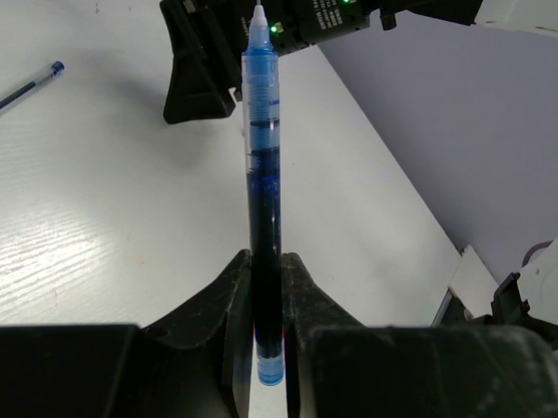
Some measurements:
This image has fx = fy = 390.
How far does the camera sit from point (184, 22) (m)? Return JSON.

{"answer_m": 0.292}

Work out how far point (193, 8) is from the camera's viewpoint. Measure in m. Return JSON.

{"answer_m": 0.288}

Compute the depth of point (193, 189) in camera coordinates. Measure in m. Return JSON.

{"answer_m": 0.365}

Check whether the distance from the camera to point (439, 215) is below 1 m. Return JSON.

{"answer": true}

What distance is there between point (439, 215) and point (193, 8) (m)? Return JSON.

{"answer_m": 0.643}

quick check: point (72, 374) or point (216, 297) closer to cam? Return JSON.

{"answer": "point (72, 374)"}

